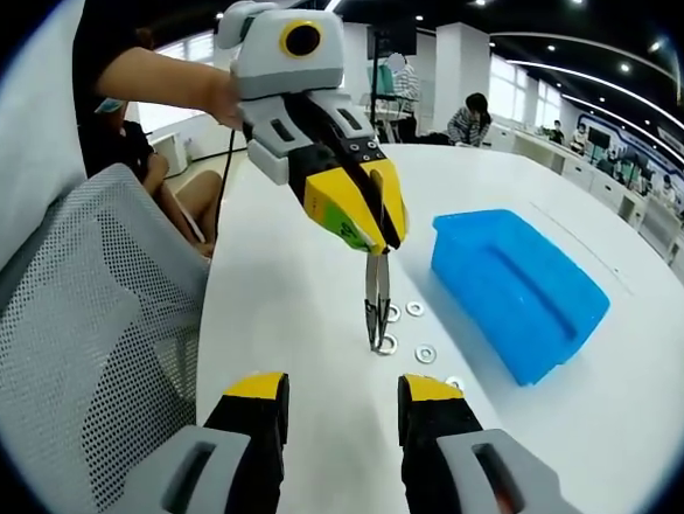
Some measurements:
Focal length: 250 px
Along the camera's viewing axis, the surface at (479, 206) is 367 mm out.
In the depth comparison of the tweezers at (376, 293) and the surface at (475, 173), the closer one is the tweezers at (376, 293).
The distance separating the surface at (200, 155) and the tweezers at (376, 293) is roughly 4823 mm.
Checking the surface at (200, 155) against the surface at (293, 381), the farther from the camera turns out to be the surface at (200, 155).
